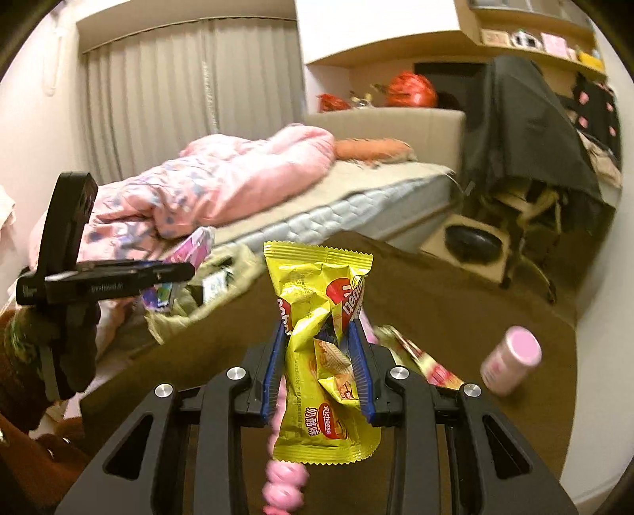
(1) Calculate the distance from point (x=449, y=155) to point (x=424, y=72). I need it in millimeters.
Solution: Measured point to point, point (x=449, y=155) and point (x=424, y=72) are 991 mm apart.
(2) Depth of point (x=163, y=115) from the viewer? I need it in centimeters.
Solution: From the lens, point (x=163, y=115) is about 172.3 cm away.
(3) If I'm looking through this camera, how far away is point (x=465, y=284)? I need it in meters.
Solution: From where the picture was taken, point (x=465, y=284) is about 0.338 m away.
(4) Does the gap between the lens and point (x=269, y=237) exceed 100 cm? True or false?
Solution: false
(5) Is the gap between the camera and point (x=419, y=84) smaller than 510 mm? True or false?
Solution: false
